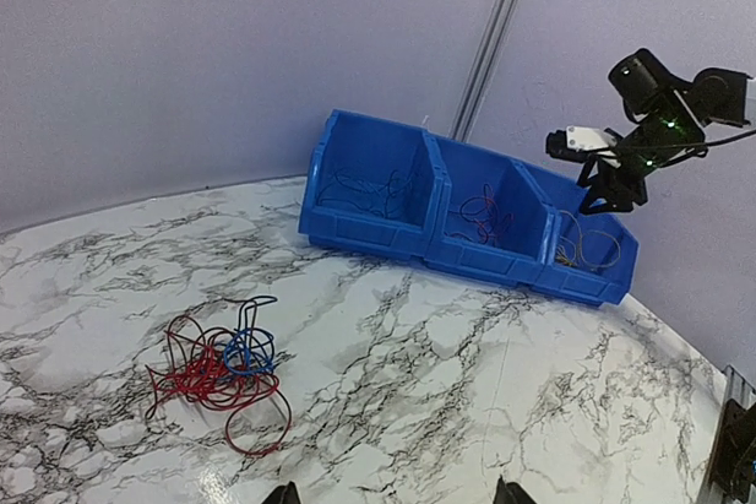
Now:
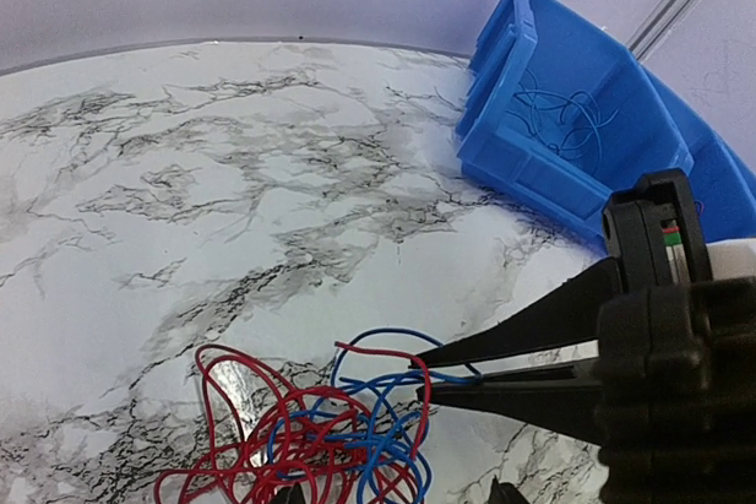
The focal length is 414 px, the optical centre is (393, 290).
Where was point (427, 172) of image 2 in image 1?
[287, 247]
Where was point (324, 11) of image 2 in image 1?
[217, 167]
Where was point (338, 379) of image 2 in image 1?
[235, 346]
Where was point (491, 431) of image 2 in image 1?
[333, 363]
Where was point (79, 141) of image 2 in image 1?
[88, 259]
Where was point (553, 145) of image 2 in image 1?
[382, 212]
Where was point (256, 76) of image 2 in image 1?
[181, 215]
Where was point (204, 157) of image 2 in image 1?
[159, 260]
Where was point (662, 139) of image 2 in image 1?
[430, 178]
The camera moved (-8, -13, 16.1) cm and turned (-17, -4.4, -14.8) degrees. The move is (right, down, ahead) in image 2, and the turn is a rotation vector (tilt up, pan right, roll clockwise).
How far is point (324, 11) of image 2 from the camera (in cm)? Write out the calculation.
In image 1: (217, 167)
Lens distortion: too large to triangulate
Depth ≈ 32.8 cm
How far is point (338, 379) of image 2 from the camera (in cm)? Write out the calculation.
In image 1: (235, 346)
Lens distortion: too large to triangulate
Depth ≈ 19.1 cm
